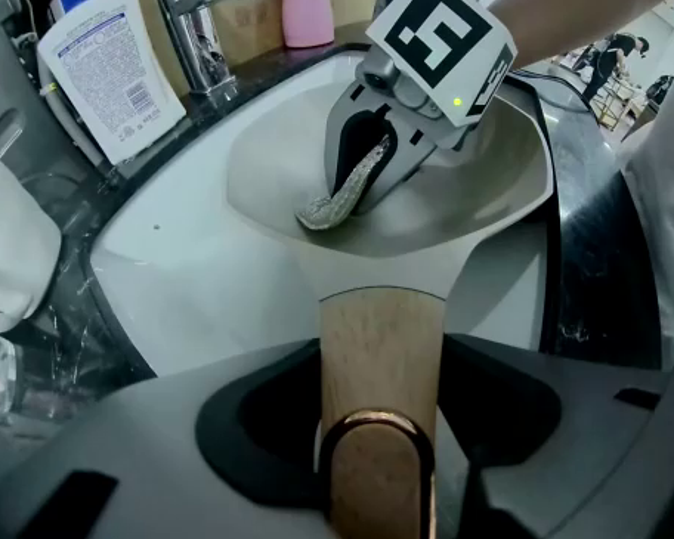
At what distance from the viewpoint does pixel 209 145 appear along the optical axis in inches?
7.90

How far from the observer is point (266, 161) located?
0.218 meters

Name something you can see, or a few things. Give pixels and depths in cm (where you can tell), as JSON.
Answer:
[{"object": "scrubber", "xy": [343, 197], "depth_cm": 18.0}, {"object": "pan", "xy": [489, 191]}]

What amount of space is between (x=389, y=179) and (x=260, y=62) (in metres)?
0.280

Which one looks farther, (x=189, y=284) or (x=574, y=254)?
(x=189, y=284)

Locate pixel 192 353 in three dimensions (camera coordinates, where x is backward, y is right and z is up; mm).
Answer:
(-151, -105, -63)

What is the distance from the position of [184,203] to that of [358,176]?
0.596ft

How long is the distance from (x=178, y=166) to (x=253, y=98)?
11.5 centimetres

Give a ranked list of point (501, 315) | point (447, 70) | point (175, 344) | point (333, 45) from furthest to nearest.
point (333, 45), point (175, 344), point (501, 315), point (447, 70)

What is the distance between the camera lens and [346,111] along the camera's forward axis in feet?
0.544

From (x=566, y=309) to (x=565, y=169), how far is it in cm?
13.0

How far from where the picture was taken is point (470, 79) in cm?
8.1

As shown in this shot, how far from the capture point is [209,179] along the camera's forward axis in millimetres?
211

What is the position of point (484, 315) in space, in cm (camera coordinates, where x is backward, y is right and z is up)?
(-12.0, 8.8, -3.1)

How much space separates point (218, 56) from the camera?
178mm

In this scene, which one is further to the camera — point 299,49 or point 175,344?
point 299,49

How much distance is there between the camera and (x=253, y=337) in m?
0.159

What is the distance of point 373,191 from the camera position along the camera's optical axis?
0.187 metres
